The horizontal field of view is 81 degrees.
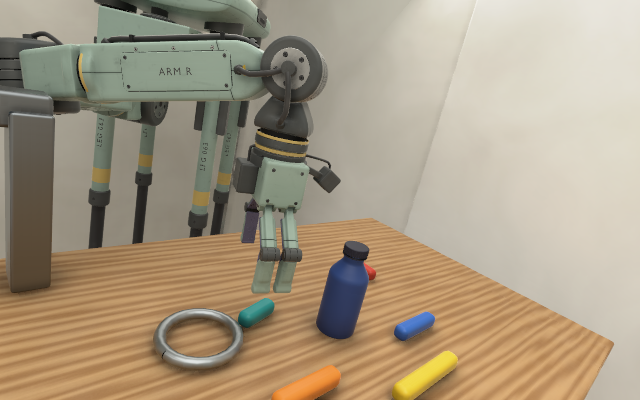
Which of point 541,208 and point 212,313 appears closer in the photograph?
point 212,313

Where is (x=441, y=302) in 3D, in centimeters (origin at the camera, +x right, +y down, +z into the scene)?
(22.2, 18.7, 68.3)

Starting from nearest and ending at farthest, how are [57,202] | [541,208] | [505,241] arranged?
[541,208] < [505,241] < [57,202]

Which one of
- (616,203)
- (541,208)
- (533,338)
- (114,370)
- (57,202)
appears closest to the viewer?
(114,370)

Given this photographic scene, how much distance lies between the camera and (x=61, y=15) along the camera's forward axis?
141.7 cm

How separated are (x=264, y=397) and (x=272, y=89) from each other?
0.33 m

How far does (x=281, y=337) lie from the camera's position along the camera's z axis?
1.603 feet

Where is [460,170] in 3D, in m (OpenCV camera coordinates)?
(0.432, -0.091, 1.149)

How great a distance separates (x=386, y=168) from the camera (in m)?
1.41

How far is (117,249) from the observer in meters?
0.60

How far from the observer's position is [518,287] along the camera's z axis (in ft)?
3.42

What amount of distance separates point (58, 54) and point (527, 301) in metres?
0.89

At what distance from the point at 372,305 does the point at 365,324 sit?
0.06 metres

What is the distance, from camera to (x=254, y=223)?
0.54m

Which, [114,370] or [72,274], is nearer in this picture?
[114,370]

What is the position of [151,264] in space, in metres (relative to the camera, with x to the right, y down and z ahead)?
(-0.263, 0.101, 0.583)

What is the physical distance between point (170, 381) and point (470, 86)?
1085mm

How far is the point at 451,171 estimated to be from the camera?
1170 millimetres

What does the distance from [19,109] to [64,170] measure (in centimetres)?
143.4

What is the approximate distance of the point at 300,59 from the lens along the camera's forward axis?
0.39 meters

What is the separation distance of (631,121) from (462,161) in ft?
1.33

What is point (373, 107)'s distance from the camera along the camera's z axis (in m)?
1.44

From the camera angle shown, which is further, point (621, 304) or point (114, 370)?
point (621, 304)
